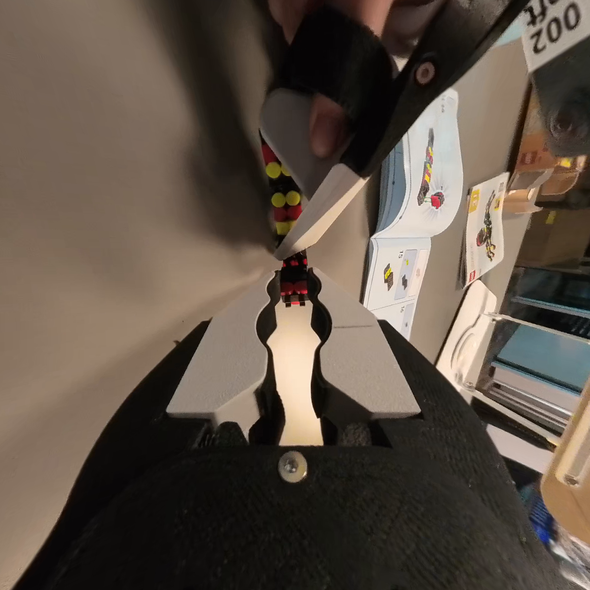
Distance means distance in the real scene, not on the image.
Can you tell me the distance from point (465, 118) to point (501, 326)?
403.7cm

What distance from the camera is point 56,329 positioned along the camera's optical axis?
11.4 cm

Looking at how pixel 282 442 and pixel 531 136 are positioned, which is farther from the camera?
pixel 531 136

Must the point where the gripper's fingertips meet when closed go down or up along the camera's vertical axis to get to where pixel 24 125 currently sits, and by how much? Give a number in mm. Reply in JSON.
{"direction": "up", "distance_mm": 50}

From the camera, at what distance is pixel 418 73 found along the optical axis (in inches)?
3.28

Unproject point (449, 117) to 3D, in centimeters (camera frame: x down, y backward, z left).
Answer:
(-16.5, -22.9, -14.3)

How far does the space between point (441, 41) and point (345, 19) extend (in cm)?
3.4

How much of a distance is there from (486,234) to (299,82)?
0.367m

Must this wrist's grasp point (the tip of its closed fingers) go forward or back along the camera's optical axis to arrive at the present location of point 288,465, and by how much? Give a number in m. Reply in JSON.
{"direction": "back", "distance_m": 0.101}

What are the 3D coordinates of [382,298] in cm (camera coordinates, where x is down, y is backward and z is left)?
(0.3, -25.3, -8.9)

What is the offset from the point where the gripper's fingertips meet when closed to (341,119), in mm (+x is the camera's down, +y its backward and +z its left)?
(-60, 50, -20)

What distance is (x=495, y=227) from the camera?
1.182 feet

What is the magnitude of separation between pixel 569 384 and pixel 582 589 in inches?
98.60

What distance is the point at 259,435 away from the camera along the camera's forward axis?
0.663 feet

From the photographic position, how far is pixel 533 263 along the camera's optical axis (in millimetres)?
2125

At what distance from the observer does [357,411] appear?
6.5 centimetres

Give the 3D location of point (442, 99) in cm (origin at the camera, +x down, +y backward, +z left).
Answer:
(-17.5, -22.2, -13.3)

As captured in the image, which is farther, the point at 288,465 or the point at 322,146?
the point at 322,146

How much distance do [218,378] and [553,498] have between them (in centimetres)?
50.6

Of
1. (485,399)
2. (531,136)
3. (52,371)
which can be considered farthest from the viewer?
(485,399)

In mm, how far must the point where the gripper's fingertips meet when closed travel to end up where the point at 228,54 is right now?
115

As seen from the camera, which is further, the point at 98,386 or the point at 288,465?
the point at 98,386

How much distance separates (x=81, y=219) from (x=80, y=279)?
0.089ft

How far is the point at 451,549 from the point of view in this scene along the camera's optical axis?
0.132ft

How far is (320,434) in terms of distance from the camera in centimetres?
26.0

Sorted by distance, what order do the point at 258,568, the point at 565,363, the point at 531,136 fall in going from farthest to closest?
the point at 565,363, the point at 531,136, the point at 258,568

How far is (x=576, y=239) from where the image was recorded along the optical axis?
1.944 meters
